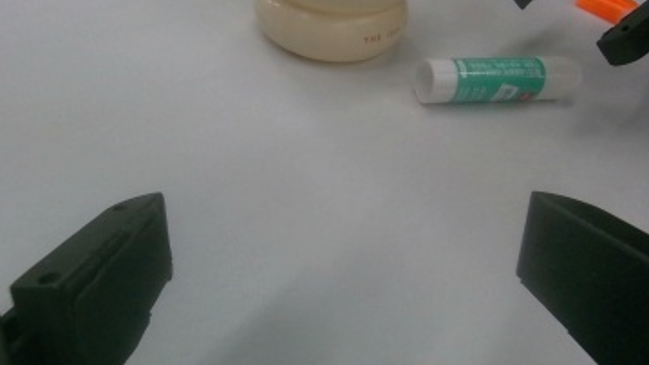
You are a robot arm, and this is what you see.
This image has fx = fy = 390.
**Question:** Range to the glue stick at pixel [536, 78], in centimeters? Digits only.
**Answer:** 22.5

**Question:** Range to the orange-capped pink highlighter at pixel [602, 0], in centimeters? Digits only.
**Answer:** 33.4

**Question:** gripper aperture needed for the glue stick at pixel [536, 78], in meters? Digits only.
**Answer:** 0.023

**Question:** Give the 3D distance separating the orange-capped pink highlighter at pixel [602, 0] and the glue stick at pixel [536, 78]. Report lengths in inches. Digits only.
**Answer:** 7.5

